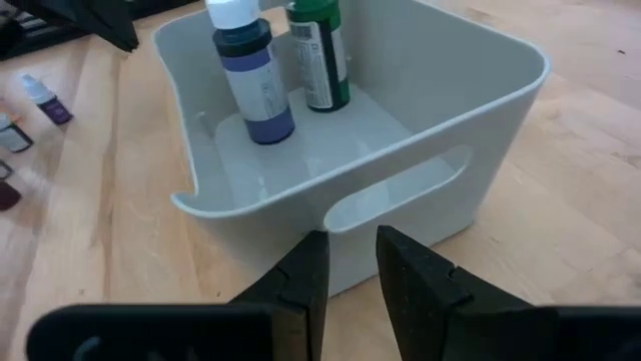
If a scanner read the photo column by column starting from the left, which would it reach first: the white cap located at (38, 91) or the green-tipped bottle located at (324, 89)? the white cap
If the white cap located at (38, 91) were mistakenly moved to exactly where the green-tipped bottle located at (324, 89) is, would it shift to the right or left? right
